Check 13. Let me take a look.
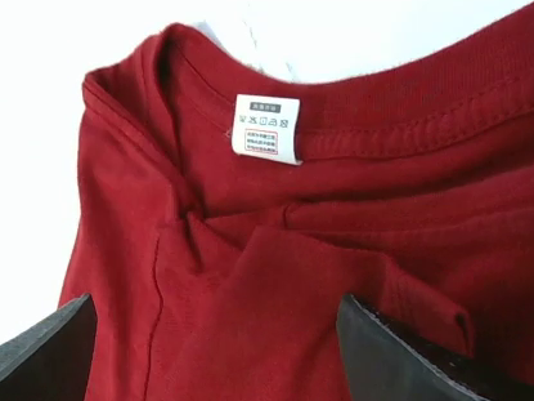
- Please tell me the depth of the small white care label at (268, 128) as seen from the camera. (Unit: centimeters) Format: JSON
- {"answer_cm": 17.5}
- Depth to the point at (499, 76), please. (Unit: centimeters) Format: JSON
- {"answer_cm": 12.8}
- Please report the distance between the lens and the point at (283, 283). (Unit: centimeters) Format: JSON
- {"answer_cm": 15.9}
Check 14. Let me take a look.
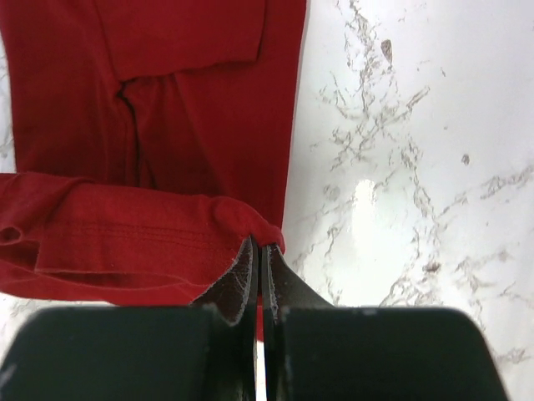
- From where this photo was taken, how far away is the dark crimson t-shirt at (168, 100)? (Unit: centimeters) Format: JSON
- {"answer_cm": 24.4}
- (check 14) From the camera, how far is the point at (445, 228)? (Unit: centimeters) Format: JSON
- {"answer_cm": 24.1}
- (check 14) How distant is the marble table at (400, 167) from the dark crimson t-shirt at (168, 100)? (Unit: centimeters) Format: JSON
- {"answer_cm": 18.0}
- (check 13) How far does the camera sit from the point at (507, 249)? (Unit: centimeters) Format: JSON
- {"answer_cm": 12.0}
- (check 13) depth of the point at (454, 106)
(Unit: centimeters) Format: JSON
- {"answer_cm": 13.5}
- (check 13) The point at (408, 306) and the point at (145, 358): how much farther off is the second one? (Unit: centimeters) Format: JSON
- {"answer_cm": 6.6}
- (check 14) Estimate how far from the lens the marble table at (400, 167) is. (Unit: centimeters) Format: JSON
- {"answer_cm": 23.7}
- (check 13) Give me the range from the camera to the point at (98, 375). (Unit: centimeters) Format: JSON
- {"answer_cm": 21.2}
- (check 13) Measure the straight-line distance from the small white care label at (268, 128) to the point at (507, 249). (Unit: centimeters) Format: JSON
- {"answer_cm": 8.5}
